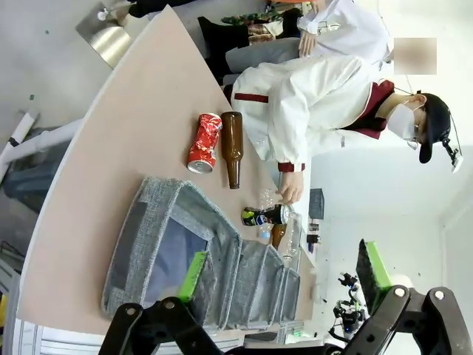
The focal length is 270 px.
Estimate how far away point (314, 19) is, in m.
1.02
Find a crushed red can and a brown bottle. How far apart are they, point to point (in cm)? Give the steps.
Crushed red can: at (201, 158), depth ≈ 52.2 cm
Brown bottle: at (232, 120), depth ≈ 65.1 cm
Difference in the image plane ≈ 12.2 cm
Depth difference = 65.1 - 52.2 = 12.9 cm
Total distance = √(difference in the image plane² + depth difference²) = √(12.2² + 12.9²) = 17.8 cm
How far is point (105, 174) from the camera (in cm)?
35.1
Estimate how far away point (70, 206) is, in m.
0.30
